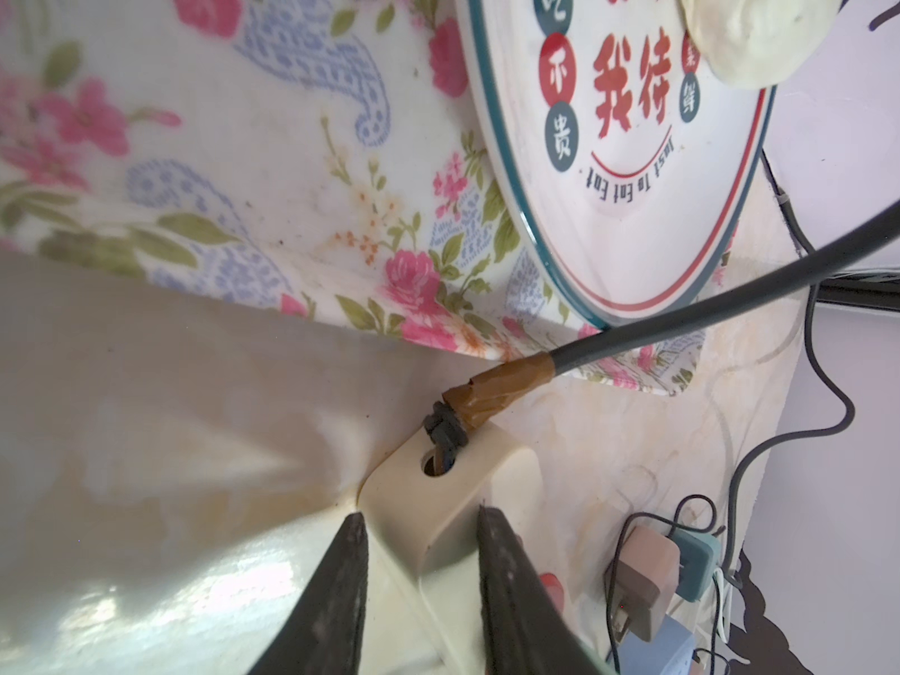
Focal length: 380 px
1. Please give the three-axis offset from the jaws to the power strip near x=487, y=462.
18 mm right, 14 mm up and 10 mm forward, gripper frame.
